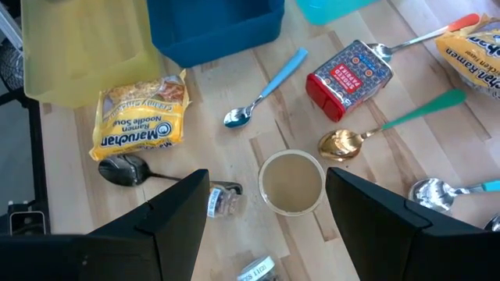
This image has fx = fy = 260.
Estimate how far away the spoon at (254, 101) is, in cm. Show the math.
Physical span: about 14.9 cm
Opposite edges: (227, 126), (306, 56)
Span in pixels = sqrt((306 - 227)^2 + (126 - 56)^2) = 106 px
Distance = focal length * physical span / span in pixels = 260 * 14.9 / 106 = 36.5 cm
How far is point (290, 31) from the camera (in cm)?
38.7
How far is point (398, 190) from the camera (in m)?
0.30
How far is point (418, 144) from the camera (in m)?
0.31
